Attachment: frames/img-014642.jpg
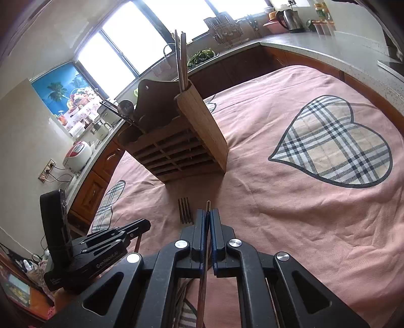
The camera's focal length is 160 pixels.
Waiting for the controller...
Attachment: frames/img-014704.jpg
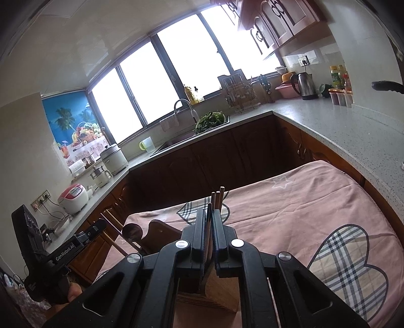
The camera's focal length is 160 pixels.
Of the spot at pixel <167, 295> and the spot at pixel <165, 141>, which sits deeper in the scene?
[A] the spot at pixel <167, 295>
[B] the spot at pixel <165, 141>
[B] the spot at pixel <165, 141>
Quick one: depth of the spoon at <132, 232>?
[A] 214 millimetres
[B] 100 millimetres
[A] 214 millimetres
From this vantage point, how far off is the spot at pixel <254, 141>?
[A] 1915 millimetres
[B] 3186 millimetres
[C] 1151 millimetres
[C] 1151 millimetres
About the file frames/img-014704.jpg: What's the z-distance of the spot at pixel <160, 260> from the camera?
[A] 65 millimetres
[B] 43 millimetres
[A] 65 millimetres
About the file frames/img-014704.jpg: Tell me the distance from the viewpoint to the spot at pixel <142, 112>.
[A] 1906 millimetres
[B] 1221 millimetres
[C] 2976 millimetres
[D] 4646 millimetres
[A] 1906 millimetres
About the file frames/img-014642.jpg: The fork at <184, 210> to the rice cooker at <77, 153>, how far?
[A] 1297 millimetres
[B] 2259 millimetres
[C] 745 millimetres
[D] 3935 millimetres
[A] 1297 millimetres
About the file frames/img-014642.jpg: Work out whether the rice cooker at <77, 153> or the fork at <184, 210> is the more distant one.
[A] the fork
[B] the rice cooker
[B] the rice cooker
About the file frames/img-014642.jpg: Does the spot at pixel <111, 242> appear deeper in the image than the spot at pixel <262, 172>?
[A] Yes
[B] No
[B] No
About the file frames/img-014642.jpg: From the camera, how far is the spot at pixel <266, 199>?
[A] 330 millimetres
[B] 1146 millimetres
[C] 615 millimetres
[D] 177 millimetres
[D] 177 millimetres
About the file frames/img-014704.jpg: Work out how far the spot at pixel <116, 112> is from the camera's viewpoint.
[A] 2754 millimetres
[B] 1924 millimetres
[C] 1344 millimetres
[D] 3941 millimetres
[B] 1924 millimetres
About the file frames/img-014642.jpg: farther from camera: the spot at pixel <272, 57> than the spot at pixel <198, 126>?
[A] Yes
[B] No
[A] Yes
